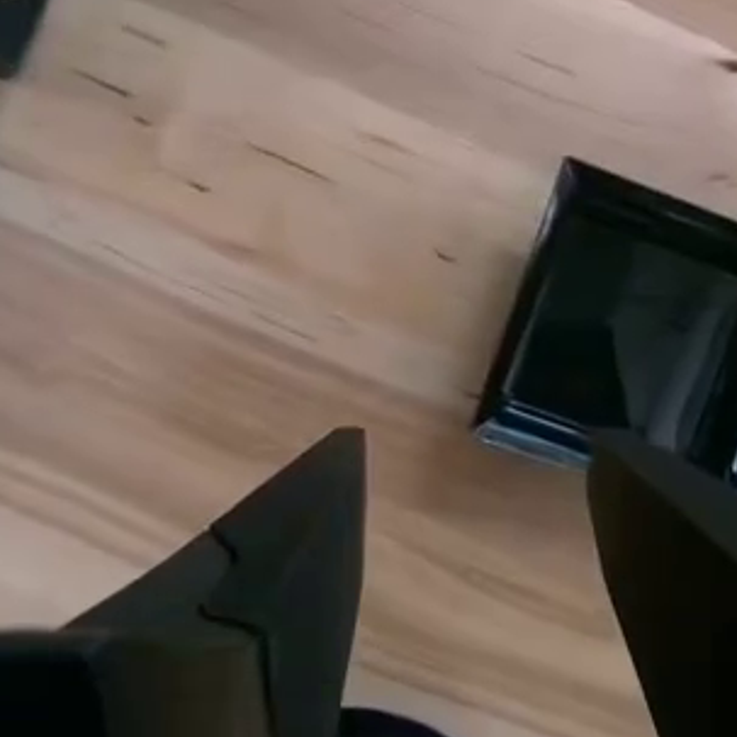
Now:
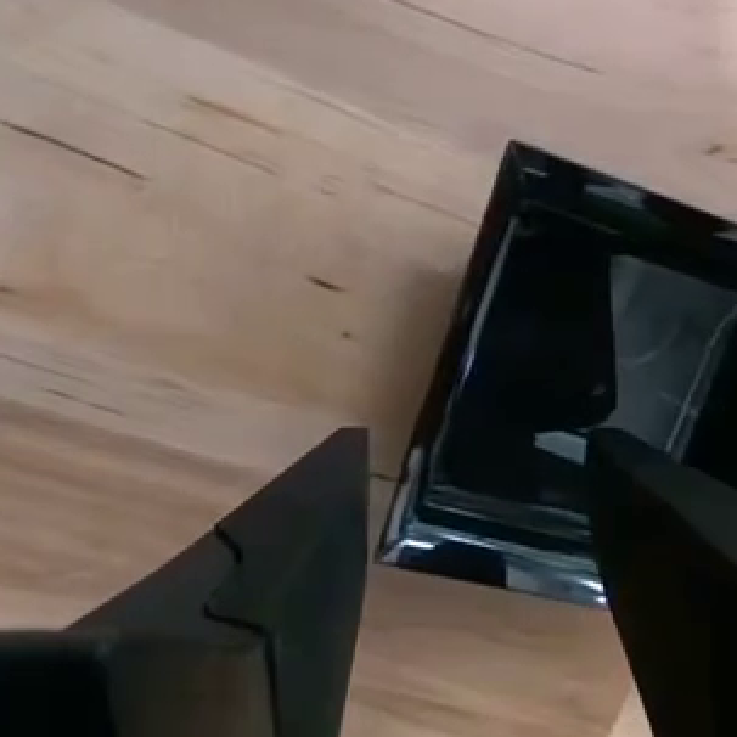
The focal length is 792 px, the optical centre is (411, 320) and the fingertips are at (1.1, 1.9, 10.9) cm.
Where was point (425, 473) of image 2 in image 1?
[502, 392]
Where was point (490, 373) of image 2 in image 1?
[550, 319]
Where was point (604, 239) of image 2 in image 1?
[634, 229]
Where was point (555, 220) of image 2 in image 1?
[599, 212]
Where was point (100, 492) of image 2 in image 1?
[284, 390]
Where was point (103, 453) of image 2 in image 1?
[289, 363]
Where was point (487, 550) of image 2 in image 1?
[548, 444]
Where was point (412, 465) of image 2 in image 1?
[491, 387]
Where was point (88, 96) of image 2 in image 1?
[304, 131]
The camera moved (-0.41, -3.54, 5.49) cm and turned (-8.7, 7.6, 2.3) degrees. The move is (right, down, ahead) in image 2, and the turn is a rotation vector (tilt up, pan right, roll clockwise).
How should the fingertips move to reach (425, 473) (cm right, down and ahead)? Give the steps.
In image 1: (502, 392)
Lens distortion: small
Corrected for the turn = (502, 392) rotated by (8.7, -7.6, -2.3) degrees = (397, 270)
Parallax in y = 270 - 473 = -203 px
Pixels from centre = 270 - 320 = -50 px
Depth = (focal length * move down - pixels from centre * move ahead) / parallax = (792 * (-3.54) - (-50) * 5.49) / (-203) = (-2803.68 - (-274.5)) / (-203) = -2529.18 / (-203) = 12.5 cm
Right of the camera = (x - centre x) * depth / focal length = (425 - 411) * 12.5 / 792 = 0.2 cm
Down from the camera = (y - centre y) * depth / focal length = (473 - 320) * 12.5 / 792 = 2.4 cm
From the fingertips = (right, down, depth) - fingertips = (0.2, 2.4, 12.5) - (1.1, 1.9, 10.9) = (-0.9, 0.5, 1.6) cm
Would the fingertips close on that exact spot? maybe
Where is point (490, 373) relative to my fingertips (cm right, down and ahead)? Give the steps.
In image 1: (550, 319)
Lens distortion: small
Corrected for the turn = (550, 319) rotated by (8.7, -7.6, -2.3) degrees = (442, 195)
Parallax in y = 195 - 373 = -178 px
Pixels from centre = 195 - 320 = -125 px
Depth = (focal length * move down - pixels from centre * move ahead) / parallax = (792 * (-3.54) - (-125) * 5.49) / (-178) = (-2803.68 - (-686.25)) / (-178) = -2117.43 / (-178) = 11.9 cm
Right of the camera = (x - centre x) * depth / focal length = (490 - 411) * 11.9 / 792 = 1.2 cm
Down from the camera = (y - centre y) * depth / focal length = (373 - 320) * 11.9 / 792 = 0.8 cm
From the fingertips = (right, down, depth) - fingertips = (1.2, 0.8, 11.9) - (1.1, 1.9, 10.9) = (0.1, -1.1, 1.0) cm
Would the fingertips close on that exact spot? maybe
